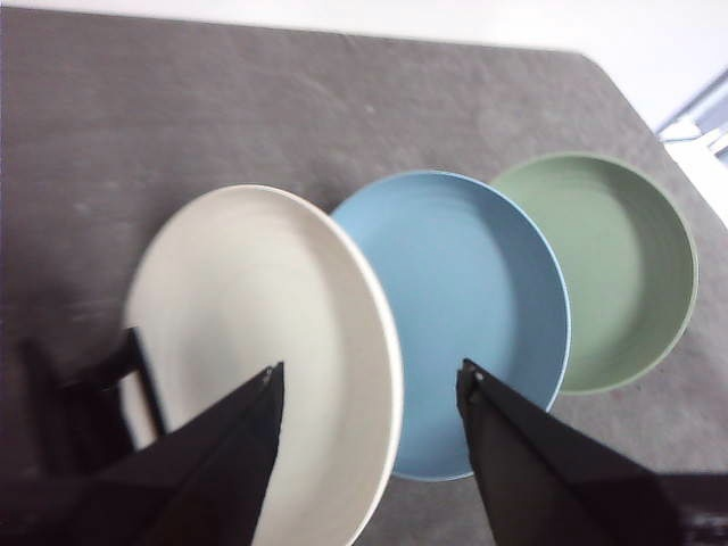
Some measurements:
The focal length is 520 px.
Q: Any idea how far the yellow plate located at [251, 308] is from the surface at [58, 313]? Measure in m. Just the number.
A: 0.158
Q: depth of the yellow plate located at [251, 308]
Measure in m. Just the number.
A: 0.296
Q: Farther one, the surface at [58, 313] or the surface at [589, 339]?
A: surface at [589, 339]
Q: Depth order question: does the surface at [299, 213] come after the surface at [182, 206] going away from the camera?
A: no
